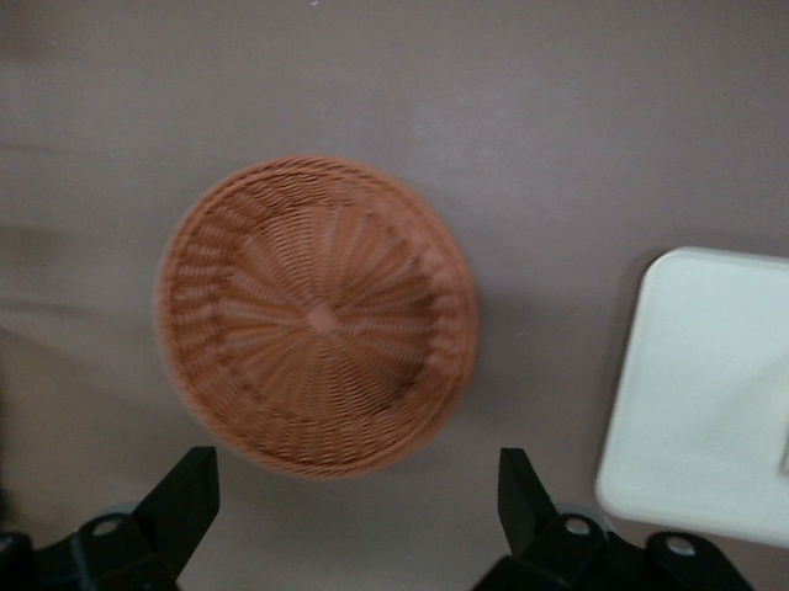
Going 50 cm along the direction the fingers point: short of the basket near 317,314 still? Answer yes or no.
no
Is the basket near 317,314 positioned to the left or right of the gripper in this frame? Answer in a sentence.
To reach the basket near 317,314, the hand has to go left.
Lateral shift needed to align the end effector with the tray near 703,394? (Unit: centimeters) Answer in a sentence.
The arm's lateral step to align the jaws with the tray near 703,394 is 30.0 cm right.
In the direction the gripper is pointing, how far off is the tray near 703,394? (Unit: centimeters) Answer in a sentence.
Ignoring sideways offset, the tray near 703,394 is ahead of the fingertips along the gripper's pointing direction by 27.1 cm.
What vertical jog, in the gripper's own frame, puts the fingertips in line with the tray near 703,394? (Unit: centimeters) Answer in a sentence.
In the end effector's frame, the vertical correction needed to align with the tray near 703,394 is 8.1 cm down.
